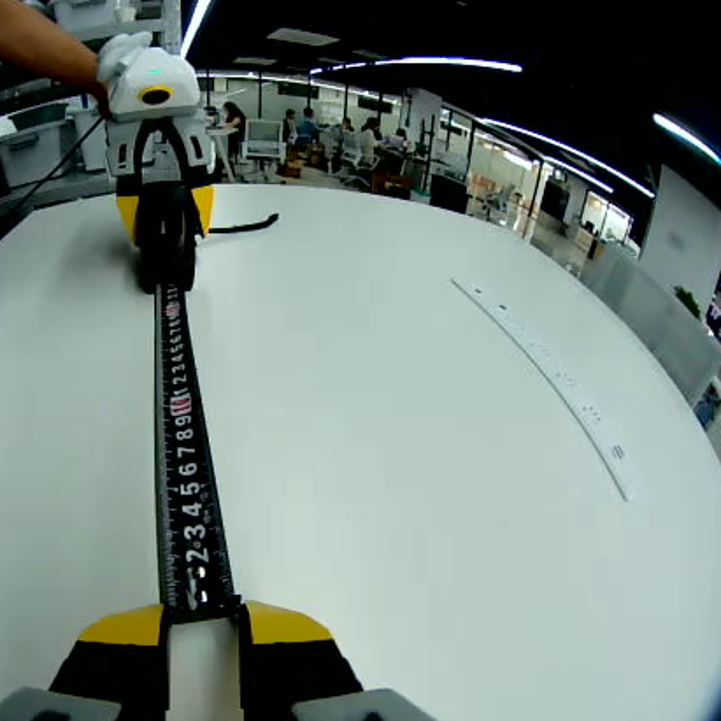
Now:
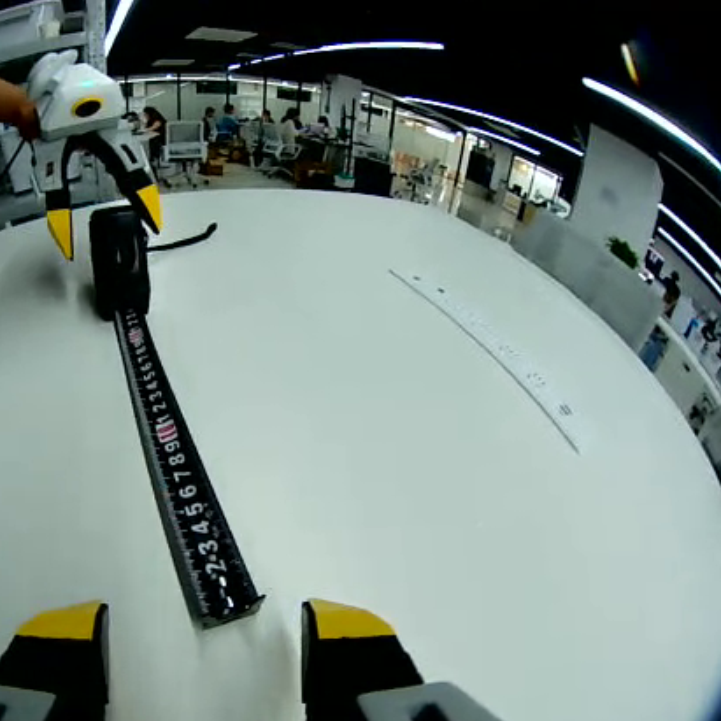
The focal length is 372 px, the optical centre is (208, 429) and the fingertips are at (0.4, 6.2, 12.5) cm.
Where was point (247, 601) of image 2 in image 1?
[223, 599]
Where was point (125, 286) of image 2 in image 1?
[170, 260]
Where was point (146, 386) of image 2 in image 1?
[171, 358]
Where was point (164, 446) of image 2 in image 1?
[174, 419]
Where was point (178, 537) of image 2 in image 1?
[164, 516]
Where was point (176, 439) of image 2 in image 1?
[188, 414]
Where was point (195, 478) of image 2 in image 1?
[199, 456]
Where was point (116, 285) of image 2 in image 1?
[161, 258]
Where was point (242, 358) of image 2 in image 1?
[281, 345]
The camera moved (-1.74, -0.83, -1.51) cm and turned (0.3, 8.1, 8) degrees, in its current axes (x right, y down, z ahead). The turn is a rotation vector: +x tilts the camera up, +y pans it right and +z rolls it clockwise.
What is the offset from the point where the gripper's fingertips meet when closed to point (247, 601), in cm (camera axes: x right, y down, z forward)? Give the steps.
In image 1: (223, 599)
Lens distortion: significant, but it mostly cancels in the depth
Without the rotation = (223, 599) rotated by (-0.3, -8.1, -8) degrees = (194, 601)
Shift in x = 194 − 247 = -53 px
Pixels from centre = 194 − 208 = -14 px
Depth = (focal length × move right − pixels from centre × move ahead) / shift = (372 × (-1.74) − (-14) × (-1.51)) / (-53) = (-647.28 − 21.14) / (-53) = -668.42 / (-53) = 12.6 cm
Right of the camera ≈ 1.5 cm
Down from the camera ≈ 6.4 cm
From the fingertips = (right, down, depth) − fingertips = (1.5, 6.4, 12.6) − (0.4, 6.2, 12.5) = (1.1, 0.2, 0.1) cm
Would closing now pinch that exact spot? yes
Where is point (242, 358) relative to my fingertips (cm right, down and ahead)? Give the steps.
In image 1: (281, 345)
Lens distortion: small
Without the rotation = (281, 345) rotated by (-0.3, -8.1, -8) degrees = (216, 343)
Shift in x = 216 − 242 = -26 px
Pixels from centre = 216 − 208 = 8 px
Depth = (focal length × move right − pixels from centre × move ahead) / shift = (372 × (-1.74) − 8 × (-1.51)) / (-26) = (-647.28 − (-12.08)) / (-26) = -635.2 / (-26) = 24.4 cm
Right of the camera = (x − centre x) × depth / focal length = (242 − 208) × 24.4 / 372 = 2.2 cm
Down from the camera = (y − centre y) × depth / focal length = (358 − 429) × 24.4 / 372 = -4.7 cm
From the fingertips = (right, down, depth) − fingertips = (2.2, -4.7, 24.4) − (0.4, 6.2, 12.5) = (1.8, -10.9, 11.9) cm
Would closing now pinch that exact spot? no
